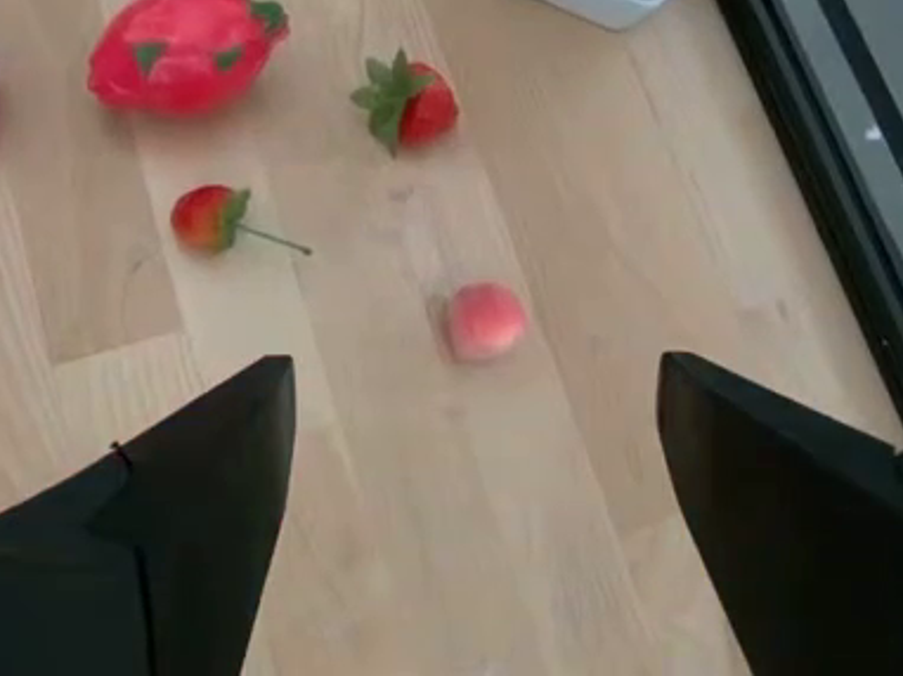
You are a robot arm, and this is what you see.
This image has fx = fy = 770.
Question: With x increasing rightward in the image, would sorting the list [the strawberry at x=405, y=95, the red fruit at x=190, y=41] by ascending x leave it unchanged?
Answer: no

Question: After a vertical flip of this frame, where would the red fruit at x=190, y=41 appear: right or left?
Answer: left

